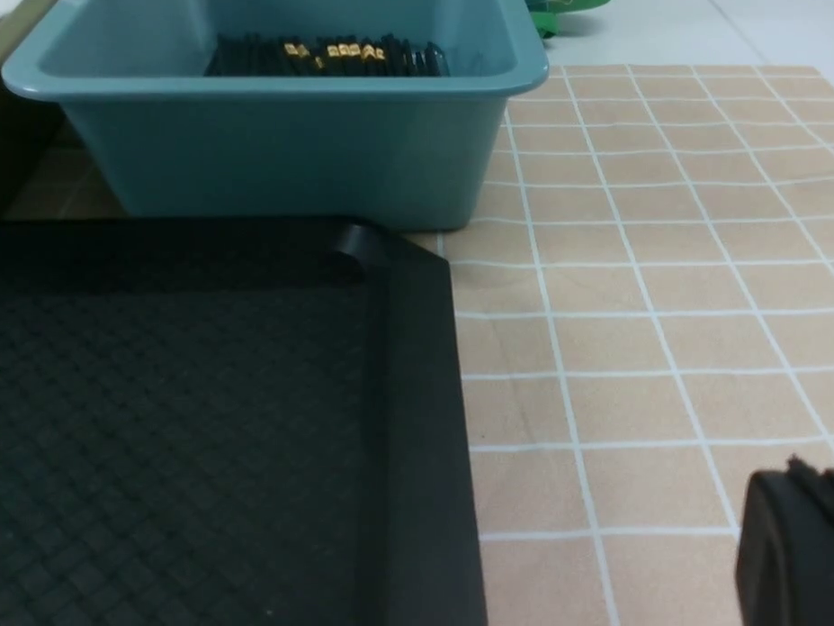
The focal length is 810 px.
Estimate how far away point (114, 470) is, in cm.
27.3
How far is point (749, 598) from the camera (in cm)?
10.1
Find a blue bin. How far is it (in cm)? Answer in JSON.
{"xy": [293, 156], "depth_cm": 36.0}
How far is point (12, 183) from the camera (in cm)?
39.7
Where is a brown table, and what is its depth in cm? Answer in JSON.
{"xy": [725, 321], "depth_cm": 36.4}
